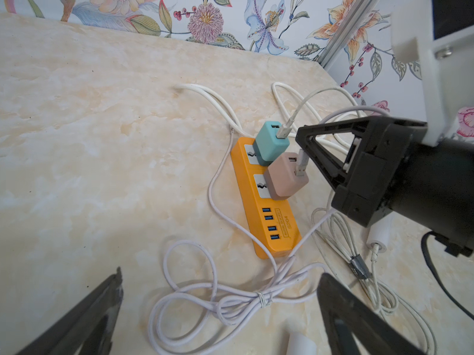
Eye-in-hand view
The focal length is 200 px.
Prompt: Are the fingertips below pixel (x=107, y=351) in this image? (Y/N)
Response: N

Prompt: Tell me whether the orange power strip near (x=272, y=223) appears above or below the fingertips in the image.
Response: above

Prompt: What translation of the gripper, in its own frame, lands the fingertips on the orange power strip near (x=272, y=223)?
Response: 59mm to the right; 66mm down; 119mm forward

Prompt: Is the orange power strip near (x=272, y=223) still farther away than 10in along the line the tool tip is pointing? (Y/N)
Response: N

